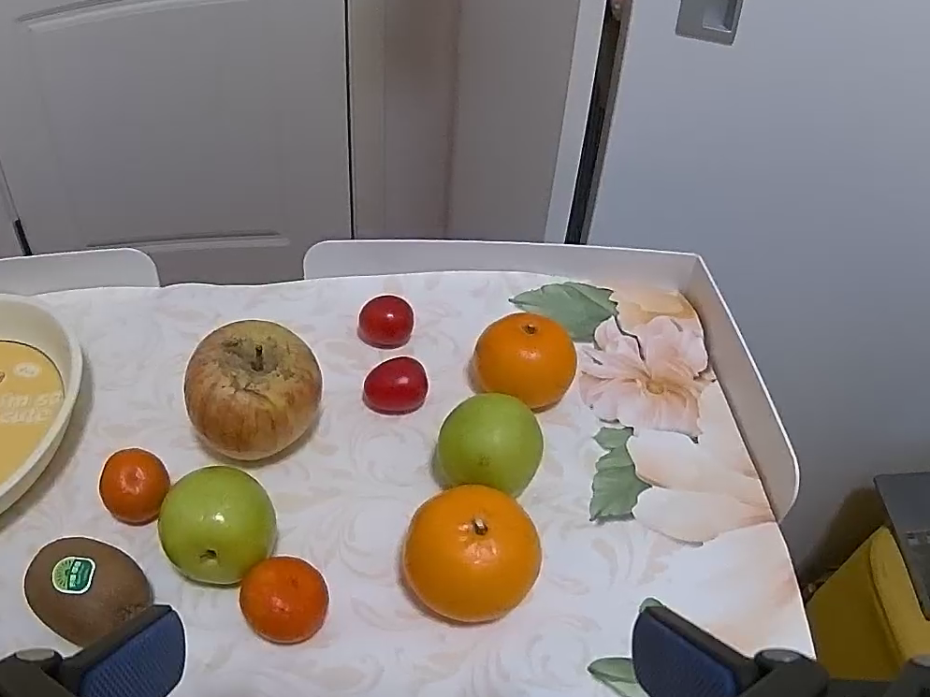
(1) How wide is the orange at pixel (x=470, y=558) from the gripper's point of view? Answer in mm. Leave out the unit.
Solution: 60
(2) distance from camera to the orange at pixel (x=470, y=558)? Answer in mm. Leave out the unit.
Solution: 285
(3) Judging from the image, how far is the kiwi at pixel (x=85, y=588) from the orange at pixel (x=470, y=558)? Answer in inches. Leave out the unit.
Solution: 6.6
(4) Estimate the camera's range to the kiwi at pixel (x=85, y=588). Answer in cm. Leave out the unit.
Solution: 27.8
